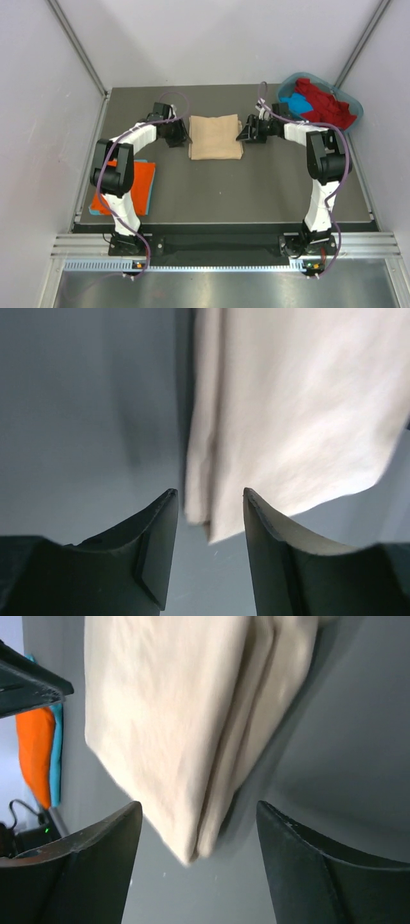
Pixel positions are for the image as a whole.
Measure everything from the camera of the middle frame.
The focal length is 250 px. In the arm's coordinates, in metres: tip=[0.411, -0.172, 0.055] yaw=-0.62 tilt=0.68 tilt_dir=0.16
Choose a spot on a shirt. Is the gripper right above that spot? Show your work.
Shirt: pixel (301, 404)
Spot straight below the gripper: (186, 472)
Error right in the image ≈ 0.079 m
Error up in the image ≈ 0.044 m
Image right, in the arm's axes = (cos(yaw), sin(yaw)) = (cos(-0.62), sin(-0.62)) = (0.814, -0.581)
Image up, in the arm's axes = (-sin(yaw), cos(yaw)) = (0.581, 0.814)
Move = error right * image right + error up * image up = 0.079 * (0.814, -0.581) + 0.044 * (0.581, 0.814) = (0.090, -0.010) m
Goal = tip + move = (0.411, -0.172) + (0.090, -0.010) = (0.501, -0.182) m
Length of the move = sqrt(0.090^2 + (-0.010)^2) = 0.091 m
Lined up (within 0.02 m)? 0.091 >= 0.02, so no
